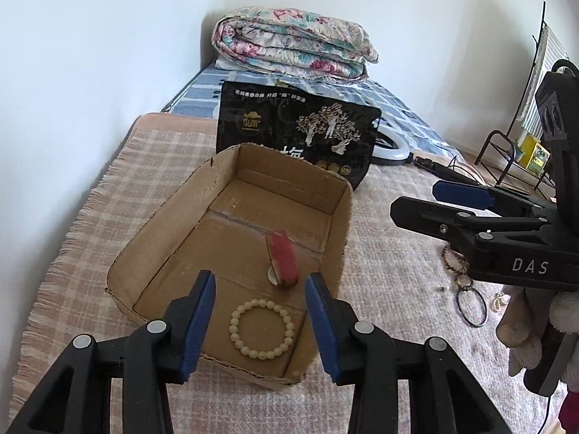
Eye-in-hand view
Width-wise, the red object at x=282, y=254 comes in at 0.027 meters.
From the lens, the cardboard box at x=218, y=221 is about 0.314 meters away.
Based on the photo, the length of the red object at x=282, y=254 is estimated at 0.059 meters.
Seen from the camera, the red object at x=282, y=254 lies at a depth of 0.256 meters.
